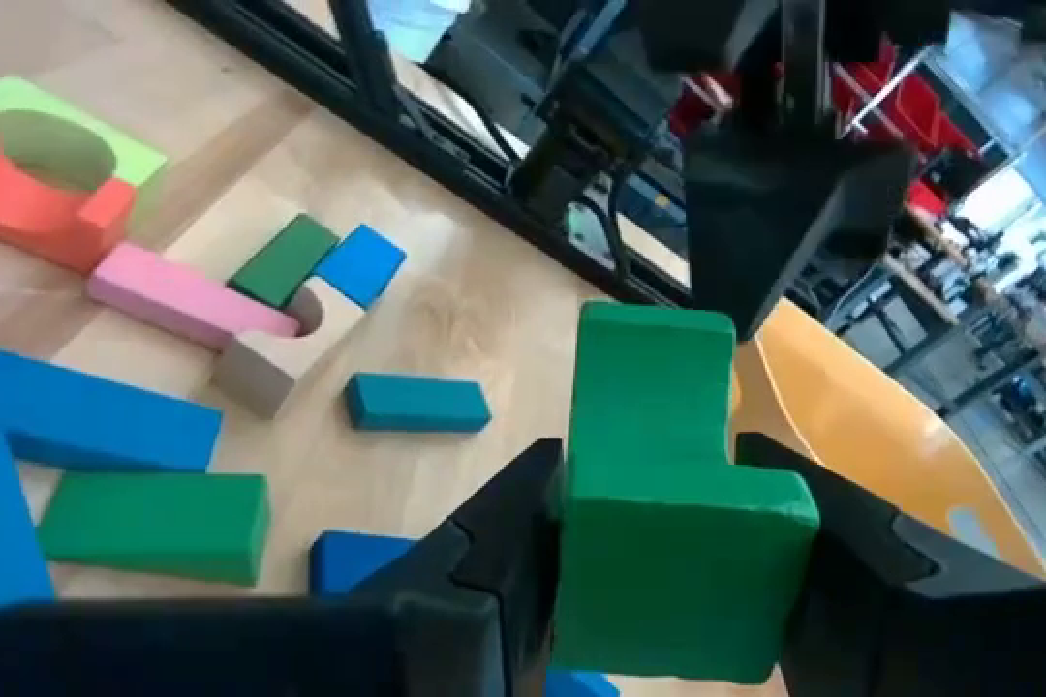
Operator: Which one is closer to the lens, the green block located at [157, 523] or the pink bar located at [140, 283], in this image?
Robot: green block
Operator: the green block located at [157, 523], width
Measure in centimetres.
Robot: 3.1
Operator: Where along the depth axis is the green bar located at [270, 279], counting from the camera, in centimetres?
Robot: 29.0
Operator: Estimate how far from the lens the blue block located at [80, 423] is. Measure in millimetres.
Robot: 202
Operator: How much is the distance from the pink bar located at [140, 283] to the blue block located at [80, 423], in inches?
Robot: 2.7
